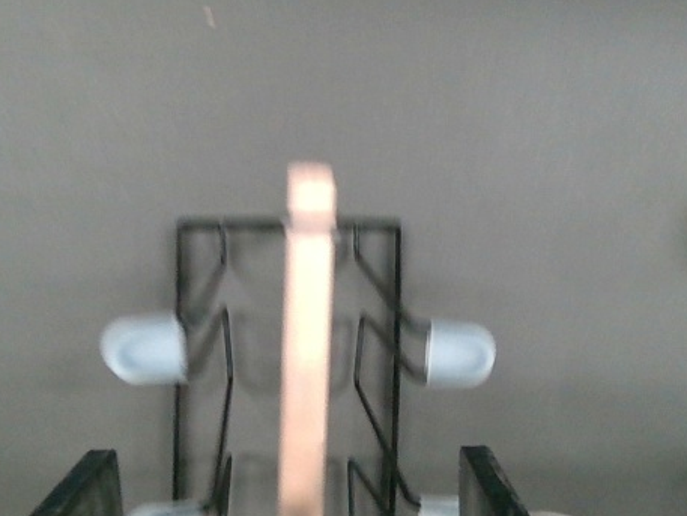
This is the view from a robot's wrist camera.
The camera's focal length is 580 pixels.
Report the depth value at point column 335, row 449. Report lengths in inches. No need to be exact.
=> 14 inches.
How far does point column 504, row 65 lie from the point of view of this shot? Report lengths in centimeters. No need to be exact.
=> 37 centimeters.
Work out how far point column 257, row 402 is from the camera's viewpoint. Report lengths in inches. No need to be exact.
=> 14 inches.
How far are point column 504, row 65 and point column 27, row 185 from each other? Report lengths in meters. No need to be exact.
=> 0.30 meters.
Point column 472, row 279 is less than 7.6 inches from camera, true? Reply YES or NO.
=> NO.
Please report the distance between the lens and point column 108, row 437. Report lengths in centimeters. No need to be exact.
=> 34 centimeters.
